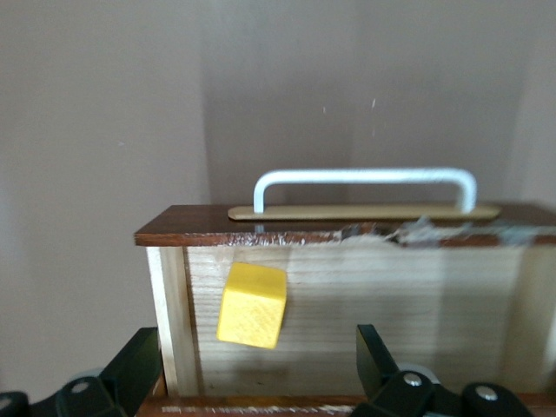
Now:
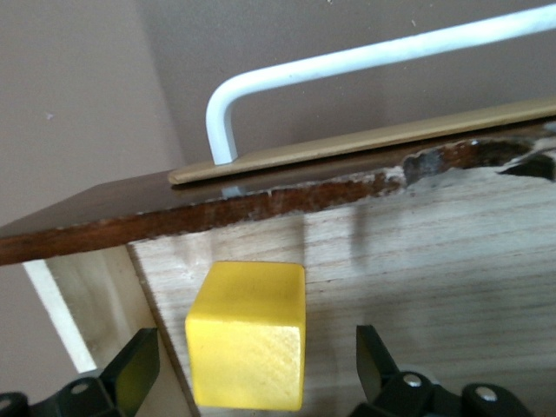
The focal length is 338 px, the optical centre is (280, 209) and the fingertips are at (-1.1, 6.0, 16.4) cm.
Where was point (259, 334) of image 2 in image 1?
[261, 301]
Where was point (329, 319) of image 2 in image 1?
[295, 306]
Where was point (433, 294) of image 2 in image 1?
[356, 300]
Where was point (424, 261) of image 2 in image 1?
[353, 279]
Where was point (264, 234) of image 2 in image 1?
[266, 250]
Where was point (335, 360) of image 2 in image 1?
[294, 333]
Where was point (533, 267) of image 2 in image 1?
[413, 291]
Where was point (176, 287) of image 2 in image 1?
[206, 274]
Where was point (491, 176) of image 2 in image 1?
[381, 240]
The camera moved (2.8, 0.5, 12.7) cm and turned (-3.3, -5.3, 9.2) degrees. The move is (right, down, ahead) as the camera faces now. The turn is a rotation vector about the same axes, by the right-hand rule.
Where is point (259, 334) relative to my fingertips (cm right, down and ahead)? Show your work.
In image 1: (261, 301)
Lens distortion: small
With the camera's turn undone = (261, 301) rotated by (3.3, 5.3, -9.2) degrees = (305, 280)
Disparity in y = 280 - 334 = -54 px
Pixels from centre = 280 - 209 = 71 px
Depth = (focal length * move down - pixels from centre * move ahead) / disparity = (338 * 0.5 - 71 * 12.7) / (-54) = (169 - 901.7) / (-54) = -732.7 / (-54) = 13.6 cm
Right of the camera = (x - centre x) * depth / focal length = (259 - 280) * 13.6 / 338 = -0.8 cm
Down from the camera = (y - centre y) * depth / focal length = (334 - 209) * 13.6 / 338 = 5.0 cm
From the fingertips = (right, down, depth) - fingertips = (-0.8, 5.0, 13.6) - (-1.1, 6.0, 16.4) = (0.3, -1.0, -2.8) cm
If I closed now, would that point be between the fingertips? maybe
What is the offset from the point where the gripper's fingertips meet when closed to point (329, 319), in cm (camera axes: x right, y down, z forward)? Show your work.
In image 1: (295, 306)
Lens distortion: small
With the camera's turn undone = (295, 306) rotated by (3.3, 5.3, -9.2) degrees = (340, 280)
Disparity in y = 280 - 319 = -39 px
Pixels from centre = 280 - 209 = 71 px
Depth = (focal length * move down - pixels from centre * move ahead) / disparity = (338 * 0.5 - 71 * 12.7) / (-39) = (169 - 901.7) / (-39) = -732.7 / (-39) = 18.8 cm
Right of the camera = (x - centre x) * depth / focal length = (329 - 280) * 18.8 / 338 = 2.7 cm
Down from the camera = (y - centre y) * depth / focal length = (319 - 209) * 18.8 / 338 = 6.1 cm
From the fingertips = (right, down, depth) - fingertips = (2.7, 6.1, 18.8) - (-1.1, 6.0, 16.4) = (3.8, 0.1, 2.4) cm
If I closed now, would that point be between the fingertips? no
